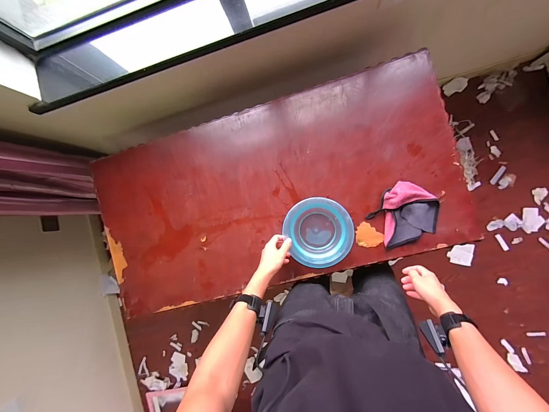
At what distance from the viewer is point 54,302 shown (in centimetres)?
137.6

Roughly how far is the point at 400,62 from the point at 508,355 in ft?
5.31

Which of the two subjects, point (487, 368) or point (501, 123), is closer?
point (487, 368)

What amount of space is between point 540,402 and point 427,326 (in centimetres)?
20.1

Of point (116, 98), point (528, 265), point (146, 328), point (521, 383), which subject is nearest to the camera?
point (521, 383)

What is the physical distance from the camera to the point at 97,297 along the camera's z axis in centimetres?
162.3

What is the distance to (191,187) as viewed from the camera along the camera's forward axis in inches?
32.57

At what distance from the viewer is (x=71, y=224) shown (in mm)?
1475

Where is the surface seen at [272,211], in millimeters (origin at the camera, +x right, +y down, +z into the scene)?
(-7, 18, 795)

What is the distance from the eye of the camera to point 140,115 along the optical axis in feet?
3.40

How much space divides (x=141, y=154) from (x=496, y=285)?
74.40 inches

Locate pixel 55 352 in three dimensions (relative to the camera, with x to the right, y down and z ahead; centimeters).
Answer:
(-122.3, 82.0, 136.3)

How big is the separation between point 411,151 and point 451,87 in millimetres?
988

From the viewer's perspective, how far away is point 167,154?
2.749 feet

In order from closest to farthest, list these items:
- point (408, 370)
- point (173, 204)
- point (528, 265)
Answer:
point (408, 370) → point (173, 204) → point (528, 265)

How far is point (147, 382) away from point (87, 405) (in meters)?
0.34

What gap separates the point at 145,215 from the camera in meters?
0.86

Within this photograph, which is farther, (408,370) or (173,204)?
(173,204)

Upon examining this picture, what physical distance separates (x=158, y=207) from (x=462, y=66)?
1.69m

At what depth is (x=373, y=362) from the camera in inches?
13.06

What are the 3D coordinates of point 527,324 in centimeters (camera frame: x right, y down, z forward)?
(138.3, 65.0, 133.4)

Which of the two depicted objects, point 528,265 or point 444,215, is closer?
point 444,215

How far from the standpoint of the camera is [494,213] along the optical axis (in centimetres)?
137.0
